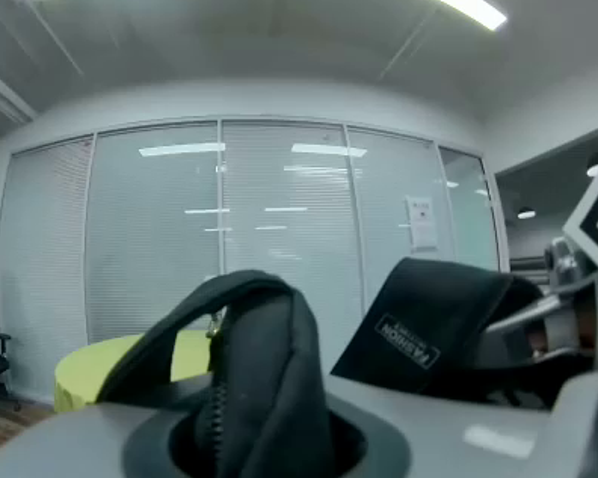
Input: What depth does the camera see the spot at column 141, row 71 at? Roughly is fine.
Output: about 1.6 m
Input: Need depth of the spot at column 147, row 216 from the camera. Roughly is fine.
Output: about 1.5 m
Input: what is distance between the spot at column 43, row 240 and the spot at column 80, row 142
Roughly is fine.
Output: about 0.9 m
